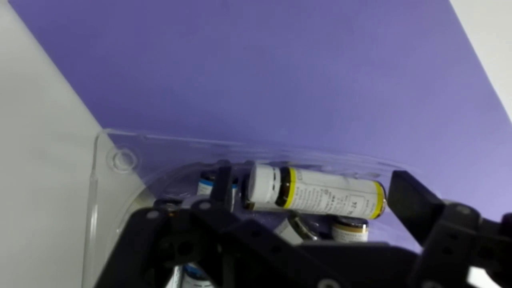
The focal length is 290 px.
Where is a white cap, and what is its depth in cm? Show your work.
Location: (265, 174)
Edges: (262, 202), (267, 165)
Size in the image = √((267 − 262)² + (202 − 165)²) = 37 px
Actual size ≈ 2.1 cm
Depth = focal length × actual size ÷ size in the image = 290 × 2.1 ÷ 37 = 16.5 cm
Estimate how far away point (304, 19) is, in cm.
20.9
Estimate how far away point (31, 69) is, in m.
0.180
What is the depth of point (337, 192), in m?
0.164
